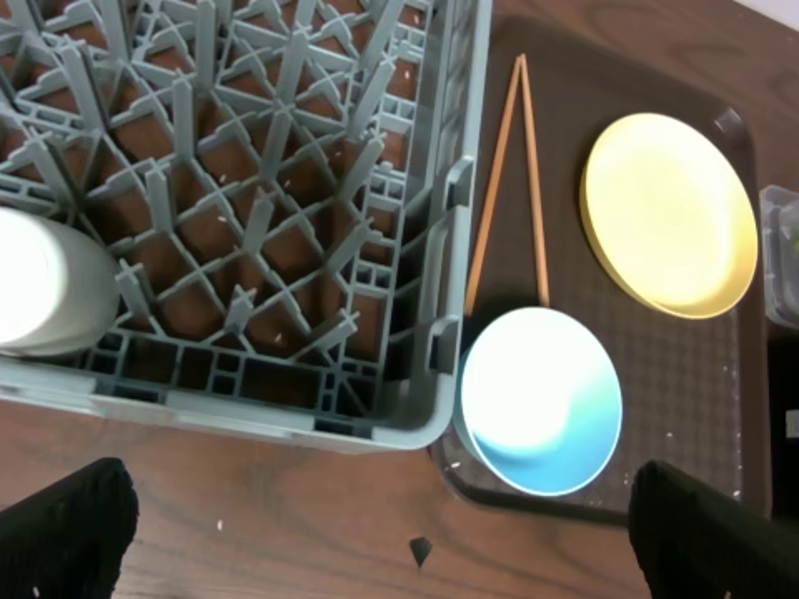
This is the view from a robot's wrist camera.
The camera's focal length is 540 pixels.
Robot, how far forward along the gripper's axis is the light-blue bowl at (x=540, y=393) from your fingertips? Round it. Spell it out.
=> Twenty-five centimetres.
If the gripper were to line up with the light-blue bowl, would it shift left or right?
=> Right.
